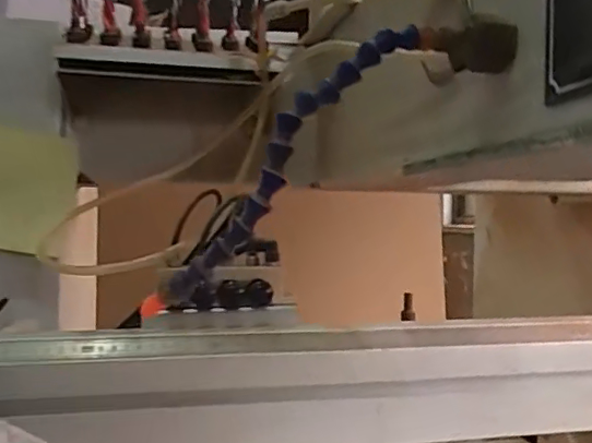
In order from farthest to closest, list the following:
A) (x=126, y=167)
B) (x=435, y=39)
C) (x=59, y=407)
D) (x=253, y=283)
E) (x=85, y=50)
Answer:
(x=126, y=167) → (x=85, y=50) → (x=253, y=283) → (x=59, y=407) → (x=435, y=39)

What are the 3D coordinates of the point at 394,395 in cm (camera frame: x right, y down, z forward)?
(8.6, 15.2, 53.7)

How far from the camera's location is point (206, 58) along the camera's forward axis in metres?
0.697

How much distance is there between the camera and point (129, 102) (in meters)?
0.727

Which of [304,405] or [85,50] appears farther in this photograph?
[85,50]

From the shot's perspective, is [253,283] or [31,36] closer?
[253,283]

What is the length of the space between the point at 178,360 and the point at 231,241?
0.193 meters

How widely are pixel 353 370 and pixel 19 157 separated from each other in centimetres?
54.1

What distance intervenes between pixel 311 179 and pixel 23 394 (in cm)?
46.2

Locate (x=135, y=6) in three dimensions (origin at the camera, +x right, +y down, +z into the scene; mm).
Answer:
(-248, -335, 955)

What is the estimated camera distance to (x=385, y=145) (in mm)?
596

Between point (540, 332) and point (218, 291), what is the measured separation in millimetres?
298

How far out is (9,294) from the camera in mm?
740

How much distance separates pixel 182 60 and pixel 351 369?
388 mm

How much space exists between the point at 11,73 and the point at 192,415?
1.643 feet

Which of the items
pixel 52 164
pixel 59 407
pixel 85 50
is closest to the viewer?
pixel 59 407

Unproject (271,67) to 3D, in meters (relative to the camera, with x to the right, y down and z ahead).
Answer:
(-0.028, -0.177, 0.702)

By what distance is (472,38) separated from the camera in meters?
0.375

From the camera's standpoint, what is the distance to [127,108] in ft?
2.437

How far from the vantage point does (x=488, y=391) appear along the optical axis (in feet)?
1.813

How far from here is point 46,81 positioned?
0.744 metres

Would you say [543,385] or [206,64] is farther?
[206,64]

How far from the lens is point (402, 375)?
53.8 centimetres
